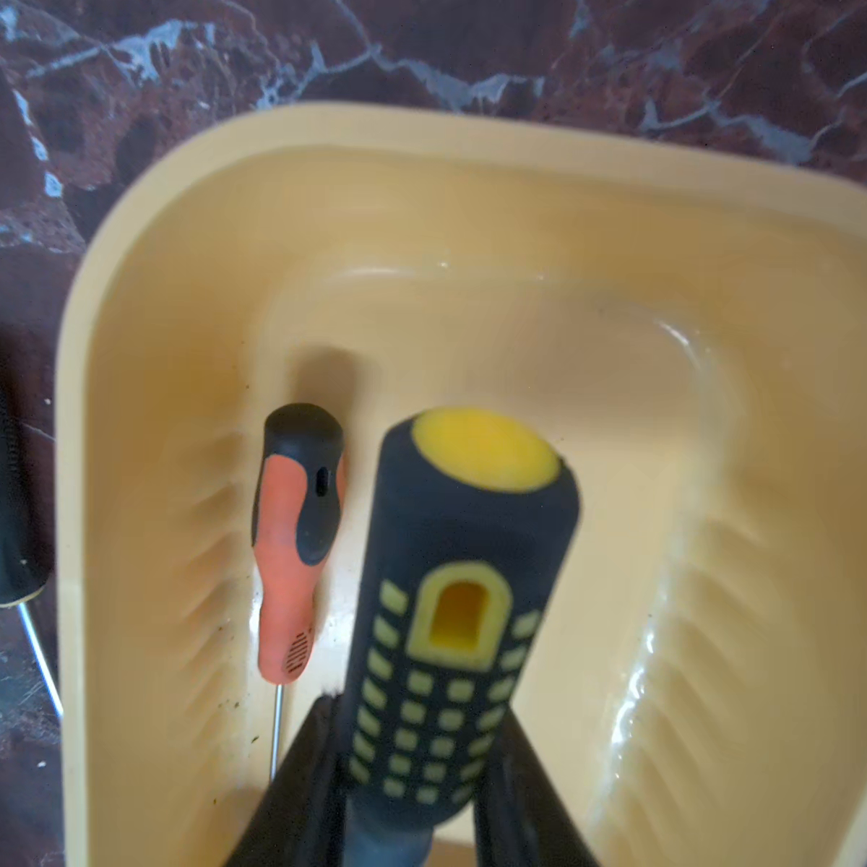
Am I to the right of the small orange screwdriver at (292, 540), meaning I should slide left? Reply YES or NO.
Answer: YES
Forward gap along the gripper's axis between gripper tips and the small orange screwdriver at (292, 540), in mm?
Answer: 44 mm
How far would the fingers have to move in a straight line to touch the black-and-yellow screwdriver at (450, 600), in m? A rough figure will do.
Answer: 0.05 m
